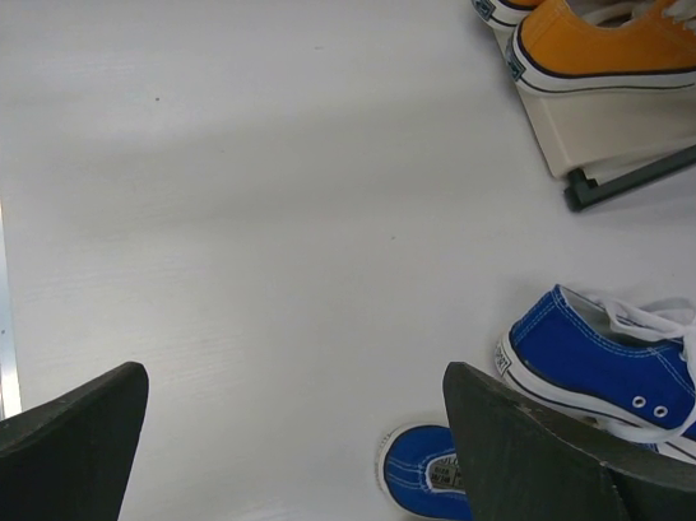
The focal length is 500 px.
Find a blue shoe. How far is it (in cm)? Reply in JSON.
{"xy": [418, 470], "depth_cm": 30.4}
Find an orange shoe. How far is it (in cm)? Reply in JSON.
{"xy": [657, 47], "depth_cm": 39.7}
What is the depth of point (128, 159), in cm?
39.7
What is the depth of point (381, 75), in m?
0.442
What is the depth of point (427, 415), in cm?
38.6
